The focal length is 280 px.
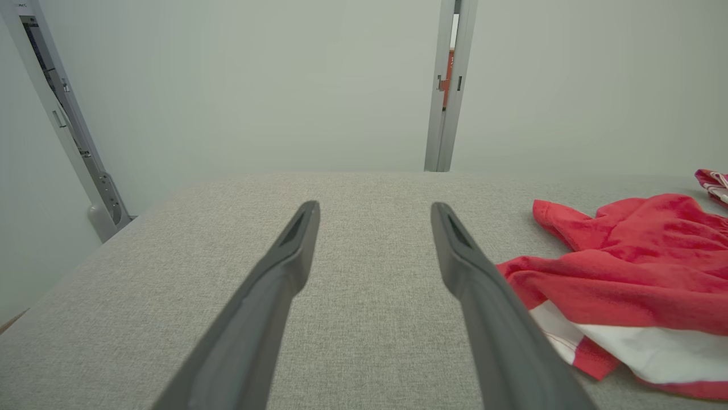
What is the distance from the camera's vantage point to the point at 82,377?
19.0cm

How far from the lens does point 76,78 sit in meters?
0.696

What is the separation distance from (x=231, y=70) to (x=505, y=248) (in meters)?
0.728

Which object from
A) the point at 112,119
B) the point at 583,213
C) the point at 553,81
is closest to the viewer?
the point at 583,213

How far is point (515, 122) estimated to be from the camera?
2.451ft

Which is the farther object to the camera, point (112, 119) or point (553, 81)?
point (112, 119)

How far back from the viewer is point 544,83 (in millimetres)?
695

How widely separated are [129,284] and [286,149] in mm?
570

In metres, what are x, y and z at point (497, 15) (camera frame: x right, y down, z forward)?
(0.311, -0.417, 0.625)

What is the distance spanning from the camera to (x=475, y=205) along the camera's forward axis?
382 mm

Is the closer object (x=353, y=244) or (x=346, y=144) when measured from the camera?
(x=353, y=244)

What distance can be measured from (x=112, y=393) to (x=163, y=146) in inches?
30.87

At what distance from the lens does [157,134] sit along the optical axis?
2.539ft

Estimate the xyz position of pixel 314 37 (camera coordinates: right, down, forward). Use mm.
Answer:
(-116, -377, 655)

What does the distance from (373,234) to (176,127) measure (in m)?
0.732

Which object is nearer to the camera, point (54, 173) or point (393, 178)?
point (393, 178)

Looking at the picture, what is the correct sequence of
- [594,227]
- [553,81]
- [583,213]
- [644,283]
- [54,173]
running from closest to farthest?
[644,283], [594,227], [583,213], [54,173], [553,81]

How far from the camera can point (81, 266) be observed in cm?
30.6

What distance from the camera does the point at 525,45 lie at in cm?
65.4

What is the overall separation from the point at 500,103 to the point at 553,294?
2.117 ft

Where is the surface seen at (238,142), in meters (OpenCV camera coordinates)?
(-0.354, -0.154, 0.784)

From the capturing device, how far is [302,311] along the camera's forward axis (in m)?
0.238

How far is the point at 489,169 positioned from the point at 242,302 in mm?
846
